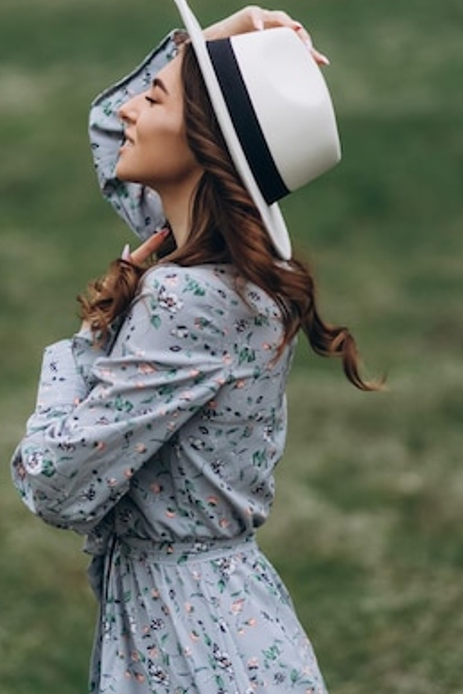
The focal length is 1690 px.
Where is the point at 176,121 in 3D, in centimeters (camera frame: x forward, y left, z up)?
(248, 8, 33)

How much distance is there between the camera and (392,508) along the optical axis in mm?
6700

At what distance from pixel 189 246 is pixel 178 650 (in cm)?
60

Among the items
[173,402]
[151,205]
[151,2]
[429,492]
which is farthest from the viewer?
[151,2]

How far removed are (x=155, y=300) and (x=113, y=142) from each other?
586mm

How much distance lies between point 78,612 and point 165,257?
3.40 meters

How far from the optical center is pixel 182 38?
2.92m

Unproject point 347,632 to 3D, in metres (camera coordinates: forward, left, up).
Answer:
(5.61, -0.38, -0.94)

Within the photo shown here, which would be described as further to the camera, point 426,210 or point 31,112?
point 31,112

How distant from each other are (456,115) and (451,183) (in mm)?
1536

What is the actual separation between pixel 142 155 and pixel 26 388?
572cm

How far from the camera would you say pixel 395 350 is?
27.7 ft

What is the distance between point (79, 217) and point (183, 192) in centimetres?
810

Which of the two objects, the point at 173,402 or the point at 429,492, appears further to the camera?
the point at 429,492

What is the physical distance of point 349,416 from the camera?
773 cm

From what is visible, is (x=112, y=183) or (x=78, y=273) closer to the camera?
(x=112, y=183)

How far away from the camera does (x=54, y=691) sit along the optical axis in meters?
5.13

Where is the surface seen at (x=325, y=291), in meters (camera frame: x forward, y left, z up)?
(9.29, -0.52, 0.31)

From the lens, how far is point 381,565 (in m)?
6.17

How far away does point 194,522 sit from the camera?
258cm

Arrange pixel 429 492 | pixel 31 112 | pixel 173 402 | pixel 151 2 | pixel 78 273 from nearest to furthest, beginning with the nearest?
pixel 173 402
pixel 429 492
pixel 78 273
pixel 31 112
pixel 151 2

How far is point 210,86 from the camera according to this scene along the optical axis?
7.75 feet

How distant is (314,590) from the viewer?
5.95 metres
